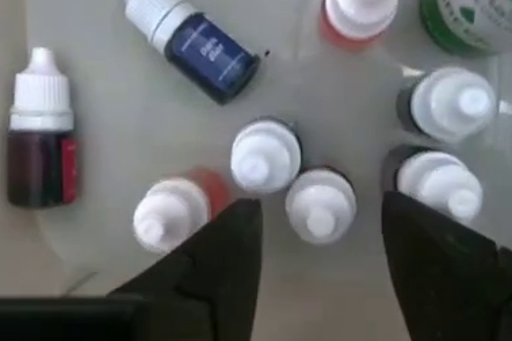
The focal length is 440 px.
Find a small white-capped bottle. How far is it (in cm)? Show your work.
Location: (320, 199)
Opposite edges: (295, 231), (347, 180)
Size in pixels = sqrt((347 - 295)**2 + (231 - 180)**2) = 73 px
Actual size ~ 1.8 cm
Distance = focal length * actual size / size in pixels = 440 * 1.8 / 73 = 10.8 cm
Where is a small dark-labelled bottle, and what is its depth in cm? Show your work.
Location: (42, 144)
Opposite edges: (42, 48), (42, 207)
Size in pixels = 207 - 48 = 159 px
Actual size ~ 4.9 cm
Distance = focal length * actual size / size in pixels = 440 * 4.9 / 159 = 13.6 cm
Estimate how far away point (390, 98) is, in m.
0.138
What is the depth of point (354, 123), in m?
0.139
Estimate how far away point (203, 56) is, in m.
0.123
